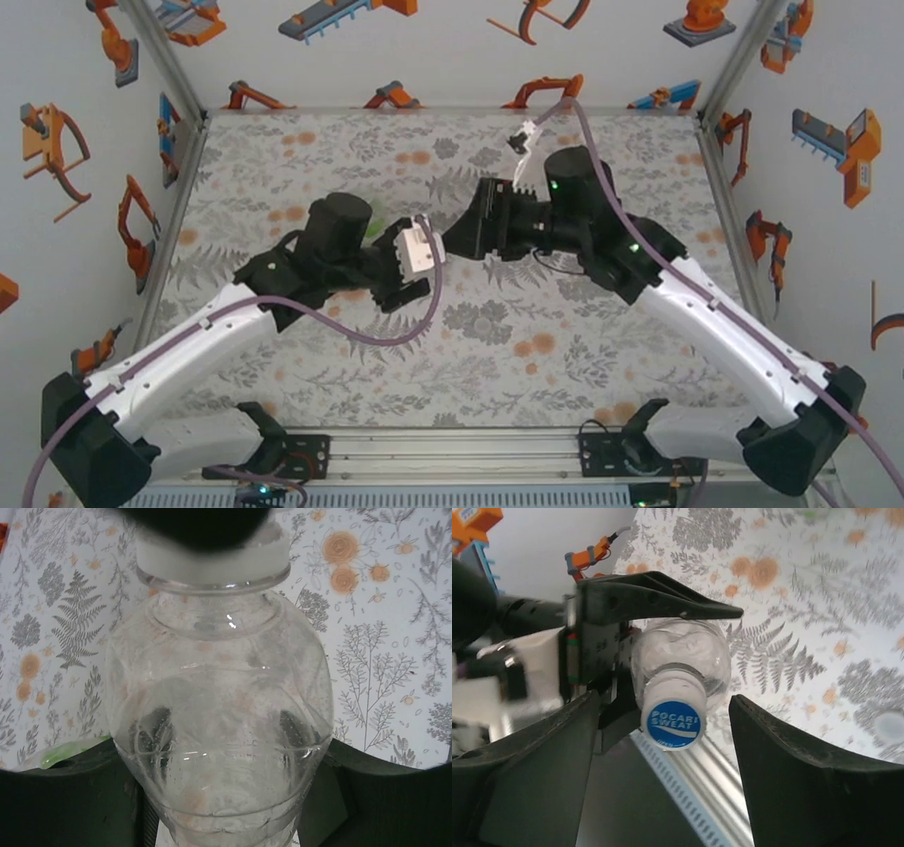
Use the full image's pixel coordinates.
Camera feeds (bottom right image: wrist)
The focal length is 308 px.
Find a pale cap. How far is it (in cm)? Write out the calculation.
Pixel: (892, 726)
Opposite edges: (891, 712), (895, 743)
Size in the image = sqrt((895 - 891)**2 + (743 - 712)**2) = 31 px
Physical size ~ 3.2 cm
Distance from the camera = focal length * physical size / size in the image = 308 * 3.2 / 31 = 31.8 cm
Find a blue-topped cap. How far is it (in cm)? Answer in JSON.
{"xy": [673, 721], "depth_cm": 13.5}
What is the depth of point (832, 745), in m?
0.084
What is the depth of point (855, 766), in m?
0.063
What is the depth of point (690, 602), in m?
0.203
